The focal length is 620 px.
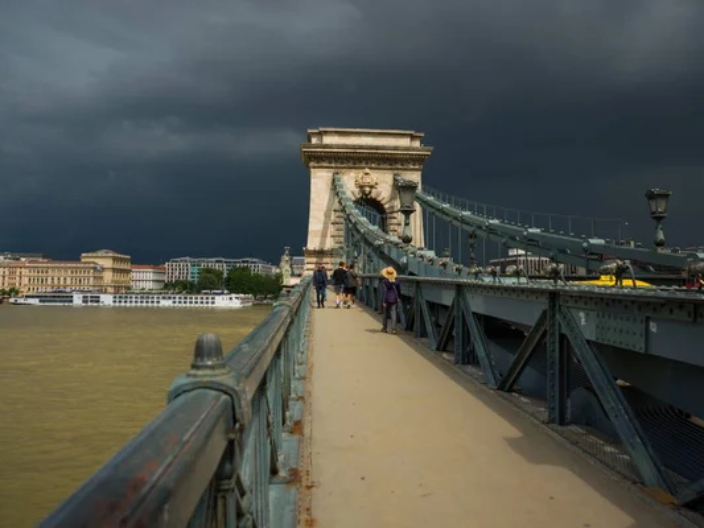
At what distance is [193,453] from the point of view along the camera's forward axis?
91 centimetres

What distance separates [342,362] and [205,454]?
644 cm

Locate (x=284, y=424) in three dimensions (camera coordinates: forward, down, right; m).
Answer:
(3.66, 0.95, -0.40)

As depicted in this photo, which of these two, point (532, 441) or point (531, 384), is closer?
point (532, 441)

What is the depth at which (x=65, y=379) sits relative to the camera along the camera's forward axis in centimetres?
1683

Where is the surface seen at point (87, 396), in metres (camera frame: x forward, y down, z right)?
(14.25, 3.05, -6.07)

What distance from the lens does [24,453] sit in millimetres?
9655

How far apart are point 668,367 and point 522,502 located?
4.57ft

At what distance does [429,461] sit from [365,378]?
2692 mm

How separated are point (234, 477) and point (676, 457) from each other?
3.53 m

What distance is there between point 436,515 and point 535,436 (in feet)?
5.18

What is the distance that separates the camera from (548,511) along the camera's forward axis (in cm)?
292

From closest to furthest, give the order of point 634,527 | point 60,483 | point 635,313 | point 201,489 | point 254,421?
1. point 201,489
2. point 254,421
3. point 634,527
4. point 635,313
5. point 60,483

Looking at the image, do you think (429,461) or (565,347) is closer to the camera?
(429,461)

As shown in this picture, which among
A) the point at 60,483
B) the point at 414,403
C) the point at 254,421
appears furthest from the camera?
the point at 60,483

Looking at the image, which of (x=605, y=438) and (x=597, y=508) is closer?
(x=597, y=508)

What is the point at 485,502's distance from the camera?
3039 mm

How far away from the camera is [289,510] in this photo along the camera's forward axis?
2.62 m

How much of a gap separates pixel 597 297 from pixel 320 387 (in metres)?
2.92

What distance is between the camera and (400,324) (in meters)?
12.1

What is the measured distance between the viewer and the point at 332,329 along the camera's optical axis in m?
11.1

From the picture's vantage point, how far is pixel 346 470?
3.53m

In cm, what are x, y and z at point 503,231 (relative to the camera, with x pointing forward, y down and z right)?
(1888, -99, 466)
